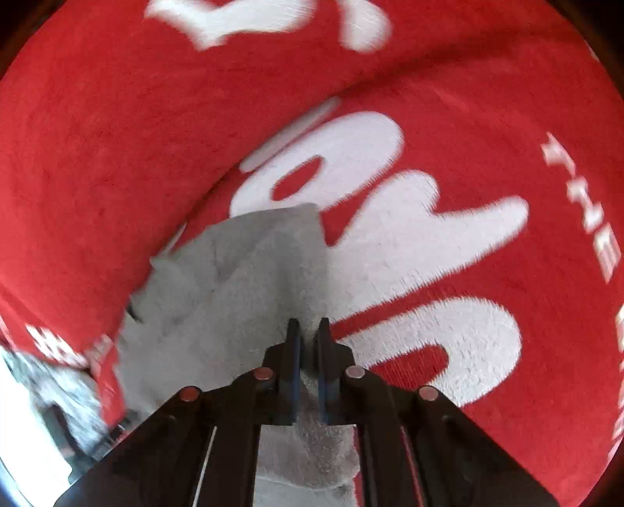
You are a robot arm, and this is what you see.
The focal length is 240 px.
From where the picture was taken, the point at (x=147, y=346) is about 21.2 cm away.
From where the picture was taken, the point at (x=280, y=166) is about 17.5 cm away.
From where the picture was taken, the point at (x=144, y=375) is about 20.5 cm away.
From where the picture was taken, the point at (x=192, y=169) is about 17.5 cm away.
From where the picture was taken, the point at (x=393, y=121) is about 12.8 cm away.
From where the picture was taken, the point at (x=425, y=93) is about 11.7 cm away.
